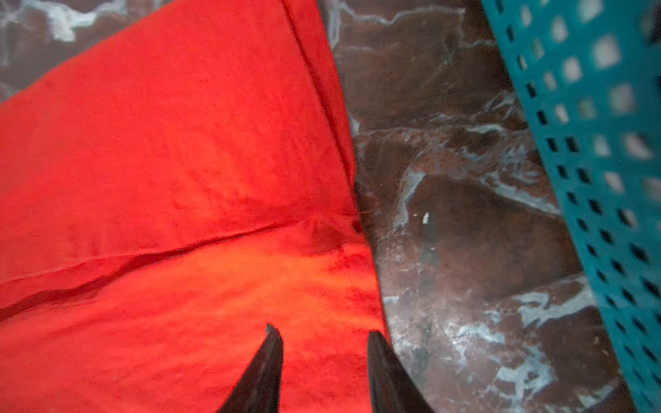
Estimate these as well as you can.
- In the direction the gripper is pointing, how far off is the red cloth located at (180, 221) in centimetres? Say it as you would aloud.
- seven centimetres
- is the gripper right of the red cloth
- yes
